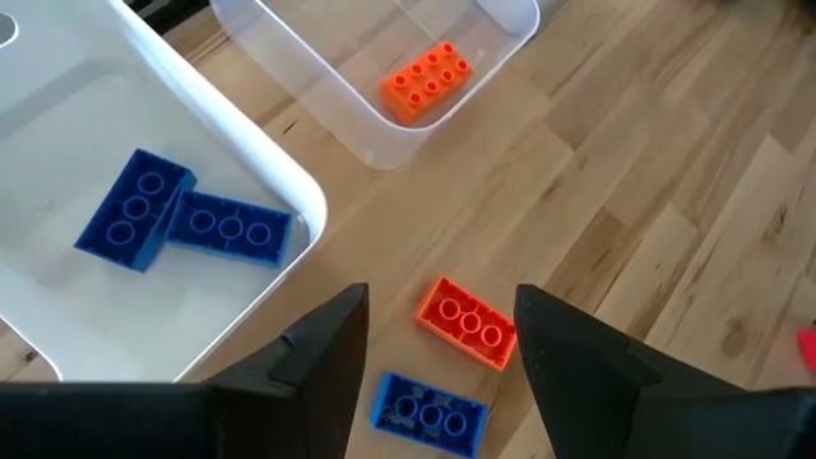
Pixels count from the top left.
**Is the orange block at (x=429, y=80) within 2.4 centimeters of the gripper's line of approach? (yes/no)**
no

**How far away from the viewer does the orange block at (x=429, y=80) sit (centimeters)? Digits only.**
29.3

